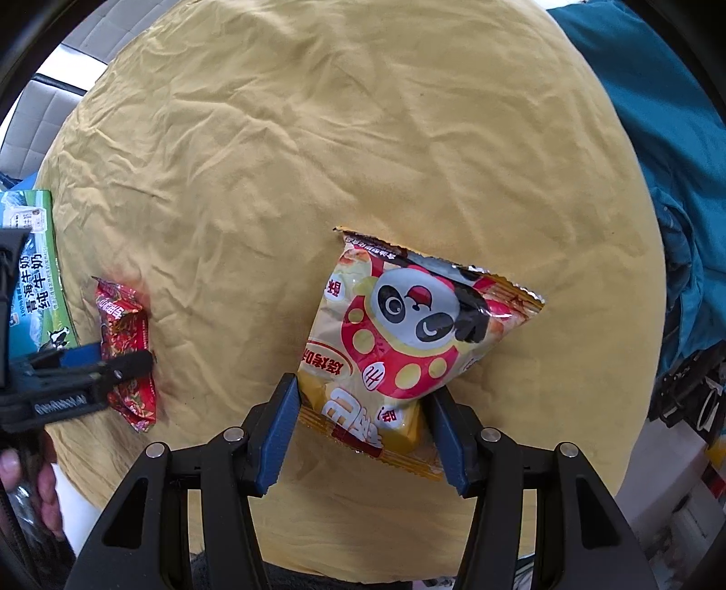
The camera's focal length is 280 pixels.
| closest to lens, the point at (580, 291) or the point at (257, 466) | The point at (257, 466). |
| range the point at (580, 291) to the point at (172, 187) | 32.2 cm. |
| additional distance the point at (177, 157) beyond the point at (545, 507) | 12.4 cm. |
